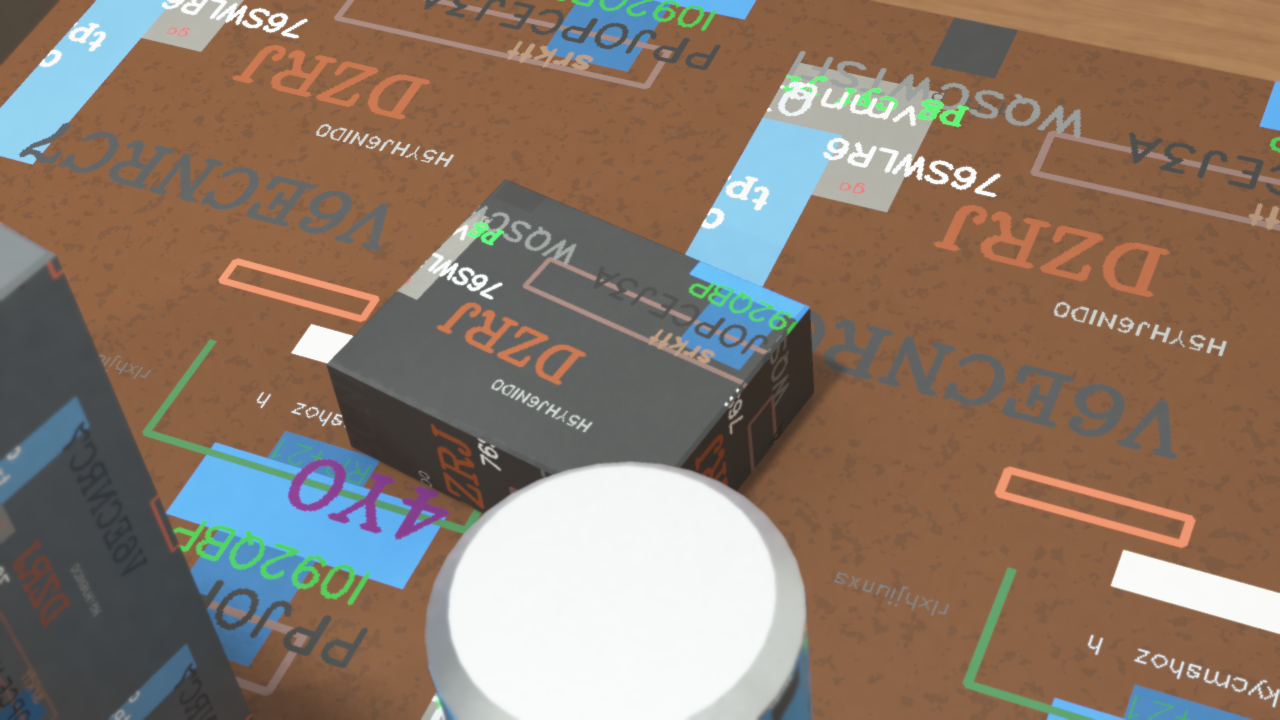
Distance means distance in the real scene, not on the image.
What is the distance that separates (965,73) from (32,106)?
0.826 feet

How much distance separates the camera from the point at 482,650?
29.0cm

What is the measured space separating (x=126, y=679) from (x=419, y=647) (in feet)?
0.382

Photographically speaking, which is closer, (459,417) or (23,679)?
(23,679)

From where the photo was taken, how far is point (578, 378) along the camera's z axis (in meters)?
0.459

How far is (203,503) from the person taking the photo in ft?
1.591

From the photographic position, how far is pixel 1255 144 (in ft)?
1.739

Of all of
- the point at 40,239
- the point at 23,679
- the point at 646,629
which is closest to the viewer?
the point at 646,629

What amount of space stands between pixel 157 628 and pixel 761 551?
0.351 ft

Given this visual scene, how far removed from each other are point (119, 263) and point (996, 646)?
242 millimetres

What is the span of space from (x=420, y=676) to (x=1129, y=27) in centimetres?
153.5

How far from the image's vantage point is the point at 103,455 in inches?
12.42

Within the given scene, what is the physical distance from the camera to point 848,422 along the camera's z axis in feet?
1.585

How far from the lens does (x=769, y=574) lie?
0.294 metres

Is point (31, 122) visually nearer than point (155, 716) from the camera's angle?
No

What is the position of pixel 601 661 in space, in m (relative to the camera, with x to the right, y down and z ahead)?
(-0.005, 0.040, 0.287)

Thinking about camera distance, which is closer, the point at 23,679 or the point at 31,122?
the point at 23,679

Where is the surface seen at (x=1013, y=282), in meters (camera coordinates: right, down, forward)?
(0.088, -0.018, 0.507)

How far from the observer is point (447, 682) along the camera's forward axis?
0.290 metres

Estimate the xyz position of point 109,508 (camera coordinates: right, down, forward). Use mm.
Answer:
(-80, 22, 322)

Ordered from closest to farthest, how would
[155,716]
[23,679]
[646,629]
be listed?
[646,629] → [23,679] → [155,716]

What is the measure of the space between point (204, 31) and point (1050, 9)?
55.03 inches

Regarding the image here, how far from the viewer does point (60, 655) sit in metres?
0.327
